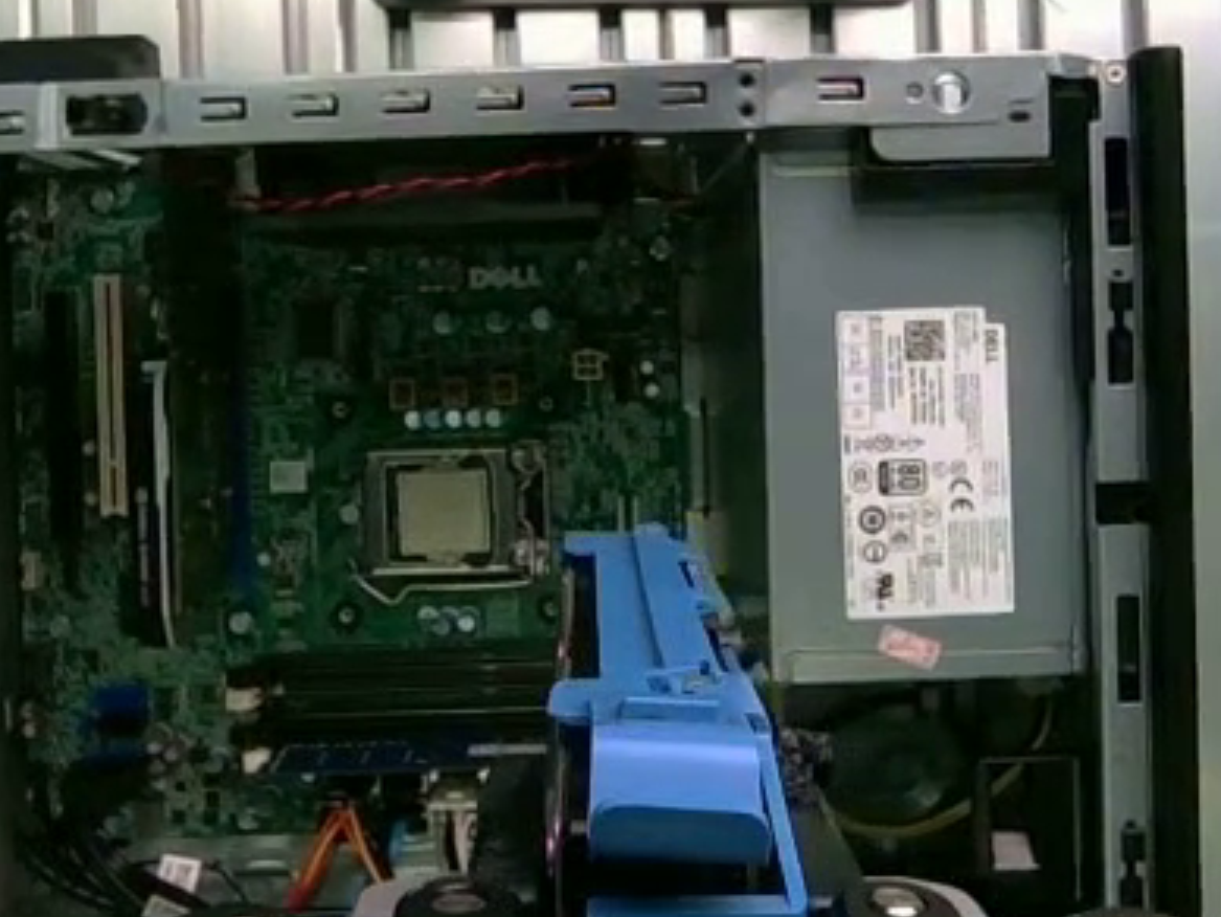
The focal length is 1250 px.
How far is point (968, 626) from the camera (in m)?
0.311
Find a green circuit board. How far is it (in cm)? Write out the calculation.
Location: (309, 438)
Edges: (20, 500), (685, 483)
Apparent size = √((685 - 20)² + (500 - 483)²) = 665 px
Real size ≈ 24.2 cm
Depth = focal length × real size / apparent size = 1250 × 24.2 / 665 = 45.5 cm
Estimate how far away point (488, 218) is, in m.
0.308
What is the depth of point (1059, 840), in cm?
31.3
